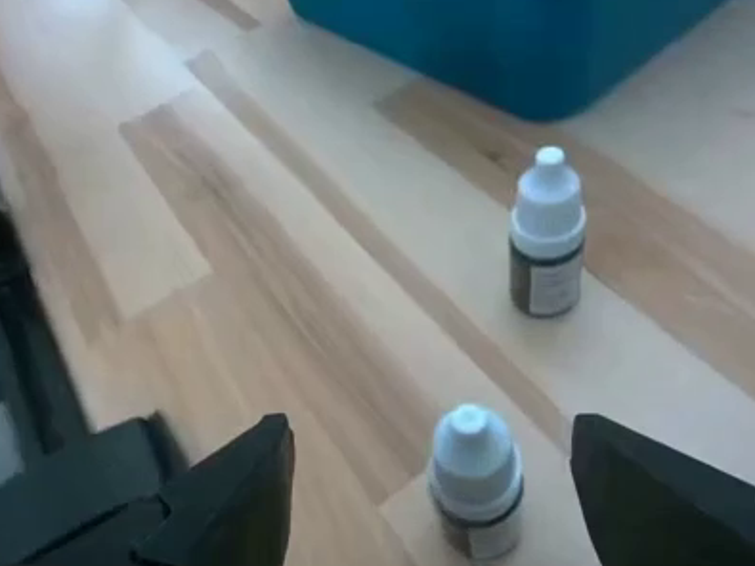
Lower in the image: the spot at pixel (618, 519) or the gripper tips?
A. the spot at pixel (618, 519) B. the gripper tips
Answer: A
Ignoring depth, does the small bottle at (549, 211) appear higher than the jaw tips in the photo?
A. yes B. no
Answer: A
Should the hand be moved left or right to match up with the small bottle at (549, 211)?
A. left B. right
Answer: B
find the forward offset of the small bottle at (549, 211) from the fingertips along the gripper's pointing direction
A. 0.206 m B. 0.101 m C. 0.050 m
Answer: C
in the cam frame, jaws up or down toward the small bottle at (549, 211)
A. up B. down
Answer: A
